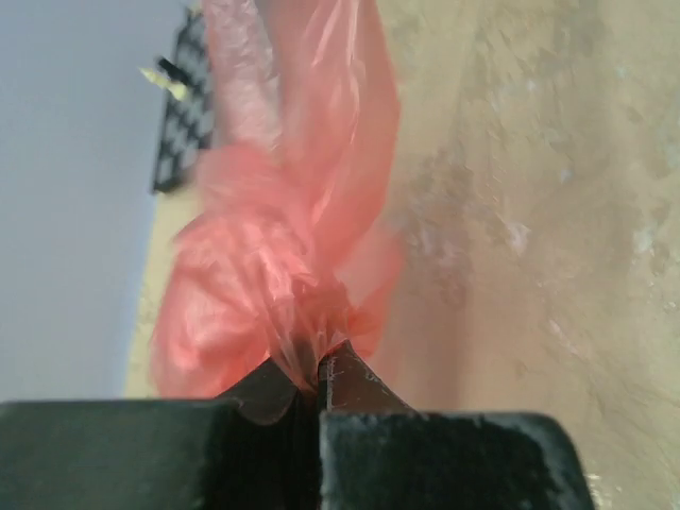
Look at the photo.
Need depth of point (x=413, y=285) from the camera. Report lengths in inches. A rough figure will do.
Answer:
approx. 12 inches
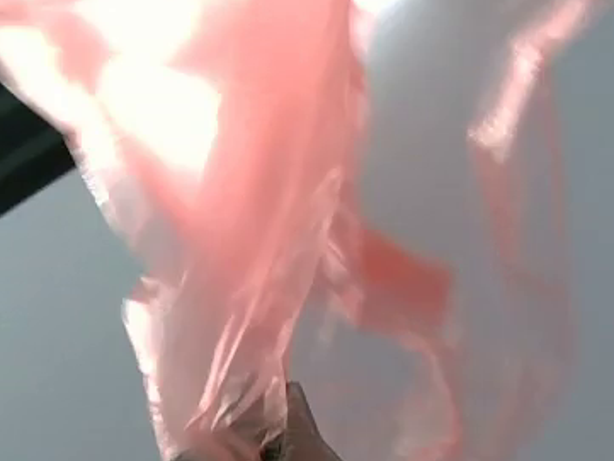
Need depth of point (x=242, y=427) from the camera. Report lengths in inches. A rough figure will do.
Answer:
approx. 4 inches
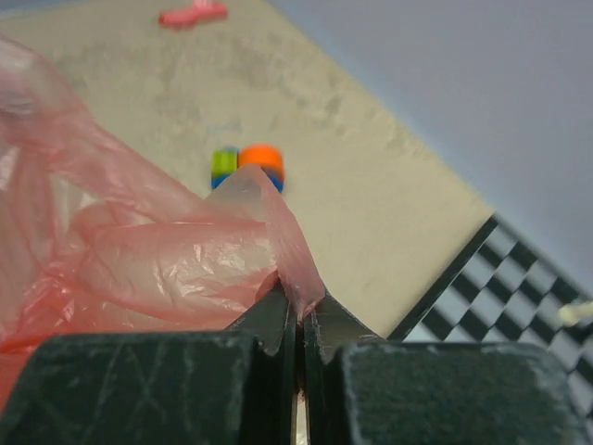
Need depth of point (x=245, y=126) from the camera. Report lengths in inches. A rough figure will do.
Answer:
approx. 22 inches
